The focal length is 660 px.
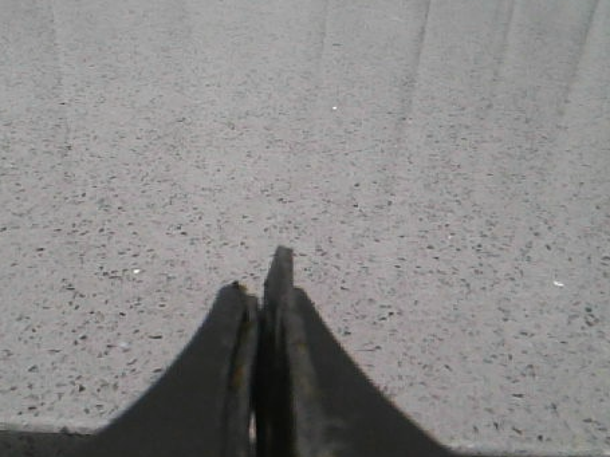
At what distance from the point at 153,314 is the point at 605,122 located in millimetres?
312

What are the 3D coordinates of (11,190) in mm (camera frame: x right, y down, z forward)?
(-126, -16, 277)

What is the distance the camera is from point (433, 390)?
0.205 m

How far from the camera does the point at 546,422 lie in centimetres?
19.9

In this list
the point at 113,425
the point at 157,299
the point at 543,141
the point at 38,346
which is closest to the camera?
the point at 113,425

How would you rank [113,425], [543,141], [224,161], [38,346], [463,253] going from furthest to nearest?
[543,141] > [224,161] > [463,253] > [38,346] > [113,425]

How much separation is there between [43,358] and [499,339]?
0.147 m

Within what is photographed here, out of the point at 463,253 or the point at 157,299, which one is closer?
the point at 157,299

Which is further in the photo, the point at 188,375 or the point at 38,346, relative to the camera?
the point at 38,346

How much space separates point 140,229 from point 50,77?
7.25 inches

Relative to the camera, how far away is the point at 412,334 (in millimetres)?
225

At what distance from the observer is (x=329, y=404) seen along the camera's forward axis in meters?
0.074

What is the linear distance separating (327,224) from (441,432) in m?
0.108

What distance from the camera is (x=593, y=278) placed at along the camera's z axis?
0.867ft

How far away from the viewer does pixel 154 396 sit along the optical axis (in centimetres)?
7.4

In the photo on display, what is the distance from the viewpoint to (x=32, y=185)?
28.3 cm

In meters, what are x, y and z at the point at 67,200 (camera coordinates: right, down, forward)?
(-0.101, -0.012, 0.275)

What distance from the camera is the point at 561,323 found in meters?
0.238

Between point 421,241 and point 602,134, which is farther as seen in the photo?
point 602,134

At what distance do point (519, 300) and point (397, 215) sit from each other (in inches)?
2.59

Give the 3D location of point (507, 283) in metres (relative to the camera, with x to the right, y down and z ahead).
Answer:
(0.076, 0.020, 0.255)

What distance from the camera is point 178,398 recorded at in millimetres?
74

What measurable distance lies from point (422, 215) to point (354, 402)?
0.733 feet
